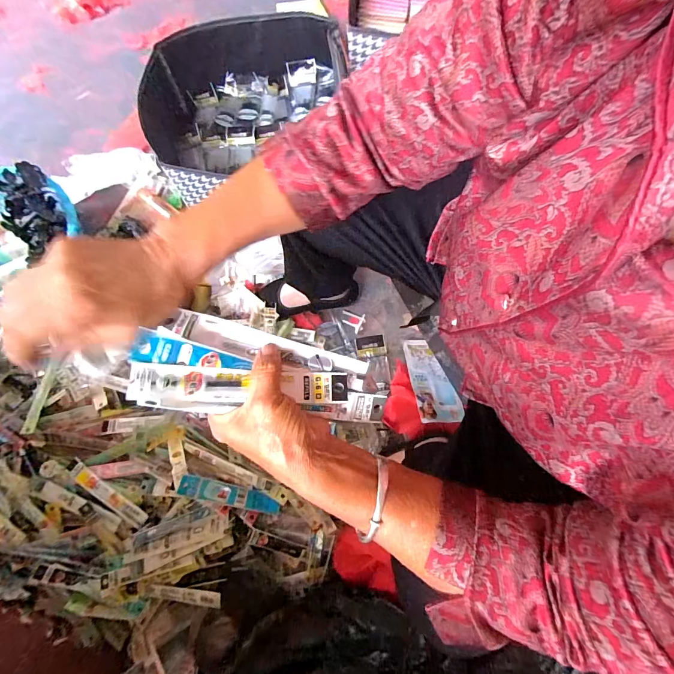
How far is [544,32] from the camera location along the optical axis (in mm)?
155

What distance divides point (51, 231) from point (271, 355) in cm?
71.5

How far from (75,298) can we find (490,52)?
26.6cm

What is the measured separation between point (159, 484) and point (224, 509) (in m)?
0.133

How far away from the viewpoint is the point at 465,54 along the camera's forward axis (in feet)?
0.608

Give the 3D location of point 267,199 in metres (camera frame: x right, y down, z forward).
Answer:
(-0.056, -0.110, 0.273)

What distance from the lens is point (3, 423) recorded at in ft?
2.233

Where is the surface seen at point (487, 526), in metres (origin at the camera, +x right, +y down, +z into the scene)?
(0.103, 0.129, 0.234)

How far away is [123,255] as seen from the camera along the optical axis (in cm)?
23.6

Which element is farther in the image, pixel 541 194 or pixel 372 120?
pixel 372 120

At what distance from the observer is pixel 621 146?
0.145m

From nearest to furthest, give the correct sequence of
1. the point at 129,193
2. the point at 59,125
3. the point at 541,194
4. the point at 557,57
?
the point at 557,57 → the point at 541,194 → the point at 129,193 → the point at 59,125

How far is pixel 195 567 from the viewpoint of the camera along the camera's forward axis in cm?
58.6

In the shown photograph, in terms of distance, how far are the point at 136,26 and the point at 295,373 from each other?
1193 millimetres

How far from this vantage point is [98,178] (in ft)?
2.694

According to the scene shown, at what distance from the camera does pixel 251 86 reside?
0.796 metres

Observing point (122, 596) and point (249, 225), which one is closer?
point (249, 225)

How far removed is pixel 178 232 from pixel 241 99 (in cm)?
72.6

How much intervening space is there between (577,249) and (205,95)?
3.049 feet

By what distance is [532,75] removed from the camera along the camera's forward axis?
174 mm

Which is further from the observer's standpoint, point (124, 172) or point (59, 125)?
point (59, 125)

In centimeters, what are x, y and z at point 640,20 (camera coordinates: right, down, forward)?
(10.3, -10.7, 11.6)

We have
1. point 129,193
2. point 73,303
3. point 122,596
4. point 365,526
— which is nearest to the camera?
point 73,303
